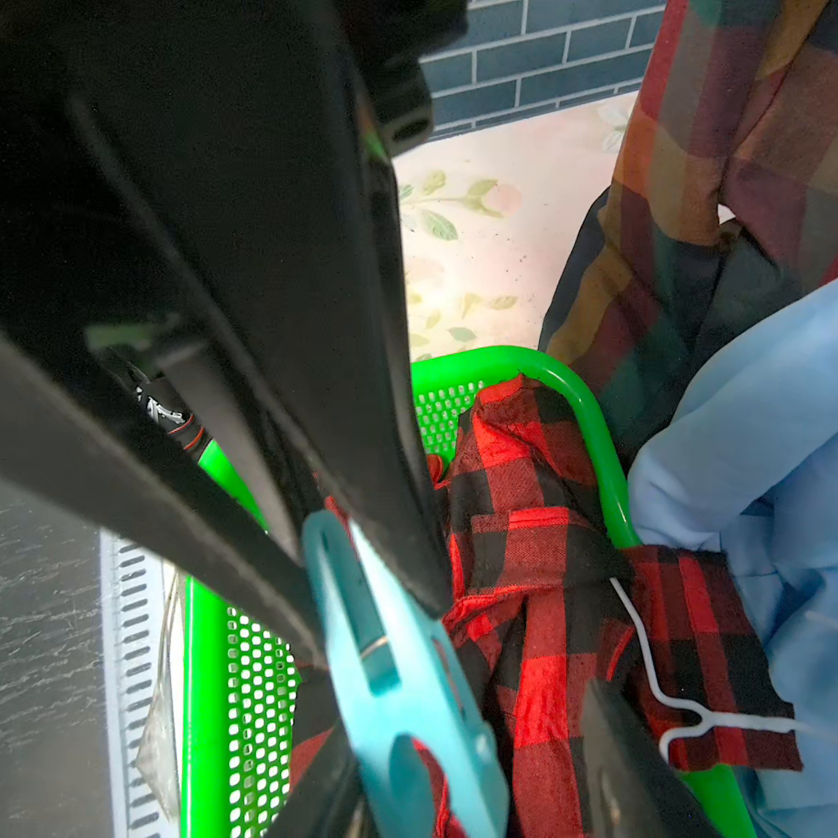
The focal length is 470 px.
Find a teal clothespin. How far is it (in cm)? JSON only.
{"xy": [403, 691], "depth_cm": 7.1}
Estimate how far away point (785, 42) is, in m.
0.200
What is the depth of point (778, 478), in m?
0.194
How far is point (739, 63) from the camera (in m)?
0.202
